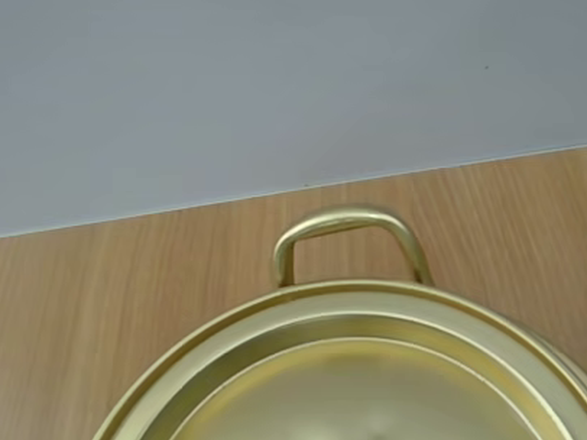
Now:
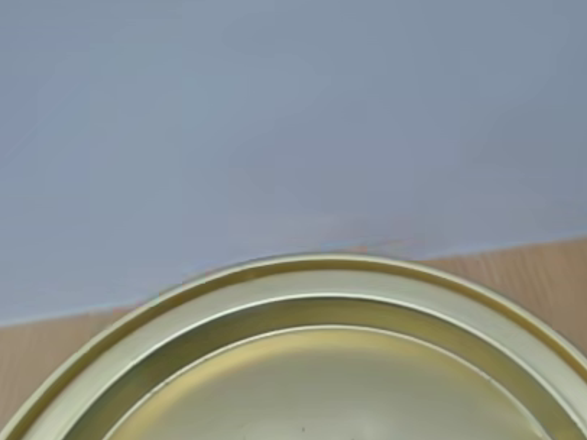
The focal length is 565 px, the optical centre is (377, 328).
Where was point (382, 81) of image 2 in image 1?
out of view
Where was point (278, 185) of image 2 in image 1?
[254, 85]
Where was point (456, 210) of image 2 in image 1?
[435, 117]
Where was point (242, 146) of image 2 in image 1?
[215, 38]
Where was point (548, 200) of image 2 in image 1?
[528, 108]
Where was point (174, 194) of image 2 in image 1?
[148, 93]
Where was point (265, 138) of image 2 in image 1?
[239, 29]
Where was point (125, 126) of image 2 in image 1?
[93, 11]
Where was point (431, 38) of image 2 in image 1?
out of view
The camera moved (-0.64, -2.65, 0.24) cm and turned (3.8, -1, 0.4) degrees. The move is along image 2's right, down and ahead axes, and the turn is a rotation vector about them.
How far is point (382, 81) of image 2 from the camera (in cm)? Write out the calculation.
In image 1: out of view, so can't triangulate
Depth: about 20.8 cm
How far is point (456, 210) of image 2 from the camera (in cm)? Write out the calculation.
In image 1: (435, 117)
Lens distortion: small
With the camera's turn undone = (435, 117) rotated by (-3.8, 1, -0.4) degrees = (442, 158)
Disparity in y = 158 - 210 = -52 px
Pixels from centre = 158 - 328 = -170 px
Depth = (focal length * move down - pixels from centre * move ahead) / disparity = (565 * (-2.65) - (-170) * 0.24) / (-52) = (-1497.25 - (-40.8)) / (-52) = -1456.45 / (-52) = 28.0 cm
